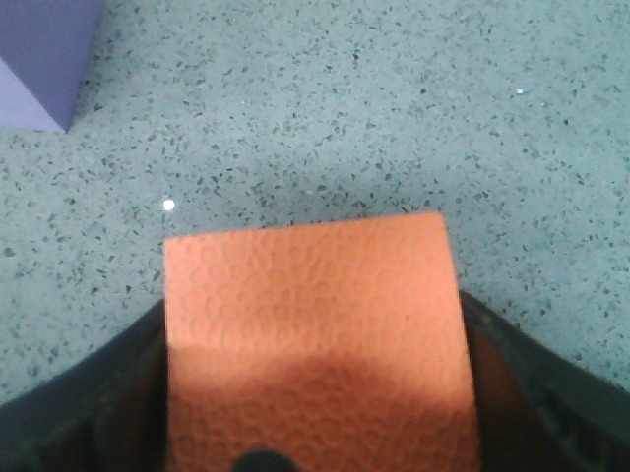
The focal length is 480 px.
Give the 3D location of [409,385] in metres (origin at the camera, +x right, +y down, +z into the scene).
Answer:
(0.017, 0.032, 0.091)

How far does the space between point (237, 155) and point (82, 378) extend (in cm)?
10.7

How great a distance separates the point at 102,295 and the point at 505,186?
0.464 feet

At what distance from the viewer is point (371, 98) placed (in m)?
0.182

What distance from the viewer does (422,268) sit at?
0.320ft

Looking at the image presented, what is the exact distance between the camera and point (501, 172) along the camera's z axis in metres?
0.175

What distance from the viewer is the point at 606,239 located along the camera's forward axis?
0.555ft

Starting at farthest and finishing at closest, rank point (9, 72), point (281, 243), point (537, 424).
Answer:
1. point (9, 72)
2. point (281, 243)
3. point (537, 424)

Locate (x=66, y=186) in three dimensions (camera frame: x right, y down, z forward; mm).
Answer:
(-84, -9, 165)

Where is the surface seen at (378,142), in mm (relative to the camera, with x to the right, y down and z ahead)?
(23, -26, 177)

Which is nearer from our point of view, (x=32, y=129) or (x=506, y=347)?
(x=506, y=347)

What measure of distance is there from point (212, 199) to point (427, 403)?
103 millimetres

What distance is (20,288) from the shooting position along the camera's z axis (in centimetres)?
15.3

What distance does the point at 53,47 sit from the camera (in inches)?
6.12

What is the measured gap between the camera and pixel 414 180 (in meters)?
0.173

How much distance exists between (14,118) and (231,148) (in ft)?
0.236

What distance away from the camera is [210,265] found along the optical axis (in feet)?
0.313

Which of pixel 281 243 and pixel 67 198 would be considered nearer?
pixel 281 243

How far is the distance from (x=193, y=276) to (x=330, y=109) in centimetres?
10.4

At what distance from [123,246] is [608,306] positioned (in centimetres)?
16.2

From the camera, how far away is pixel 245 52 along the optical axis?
18.6 cm

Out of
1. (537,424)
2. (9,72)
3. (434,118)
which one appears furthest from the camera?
(434,118)

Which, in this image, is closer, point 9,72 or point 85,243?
point 9,72
